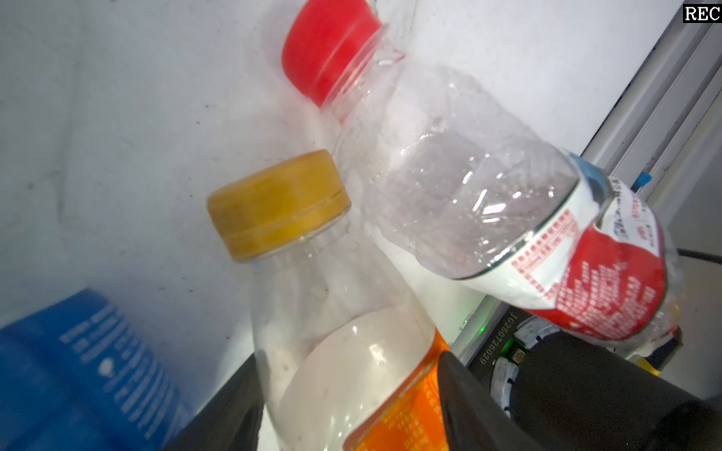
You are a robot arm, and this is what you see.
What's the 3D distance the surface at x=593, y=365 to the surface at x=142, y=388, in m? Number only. 0.187
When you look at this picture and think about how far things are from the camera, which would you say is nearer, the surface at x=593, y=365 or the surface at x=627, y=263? surface at x=627, y=263
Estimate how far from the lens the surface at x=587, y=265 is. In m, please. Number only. 0.086
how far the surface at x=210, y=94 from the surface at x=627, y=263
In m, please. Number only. 0.158
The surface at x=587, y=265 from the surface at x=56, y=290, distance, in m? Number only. 0.183
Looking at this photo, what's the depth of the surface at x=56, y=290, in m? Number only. 0.089
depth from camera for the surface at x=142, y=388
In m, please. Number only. 0.086
